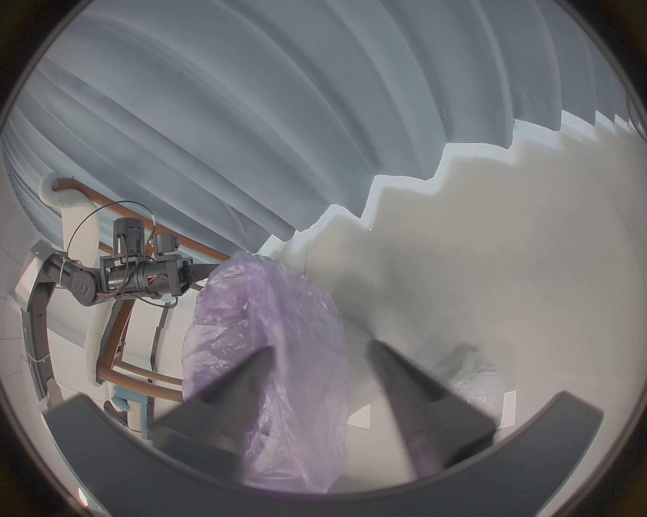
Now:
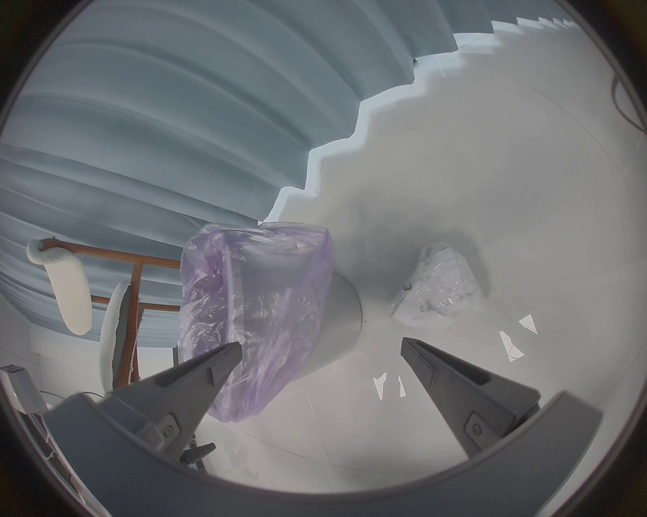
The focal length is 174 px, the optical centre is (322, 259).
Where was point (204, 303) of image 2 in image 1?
[218, 332]
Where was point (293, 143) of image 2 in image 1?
[362, 162]
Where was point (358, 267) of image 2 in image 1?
[393, 333]
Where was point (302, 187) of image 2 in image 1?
[358, 214]
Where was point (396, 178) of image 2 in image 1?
[466, 252]
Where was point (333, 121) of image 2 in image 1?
[417, 157]
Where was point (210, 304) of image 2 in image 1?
[226, 338]
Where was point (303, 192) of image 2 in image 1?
[356, 219]
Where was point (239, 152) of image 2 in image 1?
[304, 158]
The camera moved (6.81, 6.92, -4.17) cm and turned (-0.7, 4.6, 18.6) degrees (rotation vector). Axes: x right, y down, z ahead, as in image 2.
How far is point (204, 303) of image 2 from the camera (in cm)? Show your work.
Same point in image 1: (218, 332)
Lens distortion: too large to triangulate
Depth ≈ 23.8 cm
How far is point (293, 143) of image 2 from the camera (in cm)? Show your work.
Same point in image 1: (362, 162)
Lens distortion: too large to triangulate
Depth ≈ 44.1 cm
